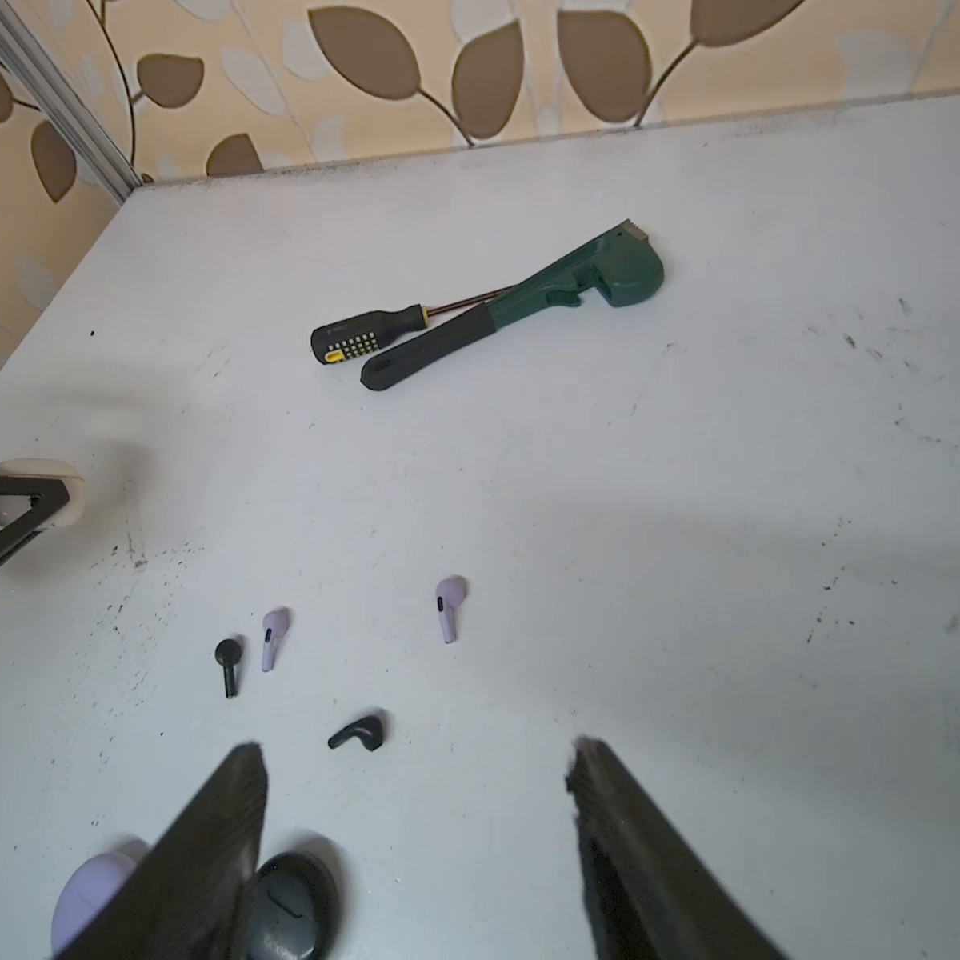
From the fingertips, the distance to the lilac earbud at (454, 588) comes to 220 mm.
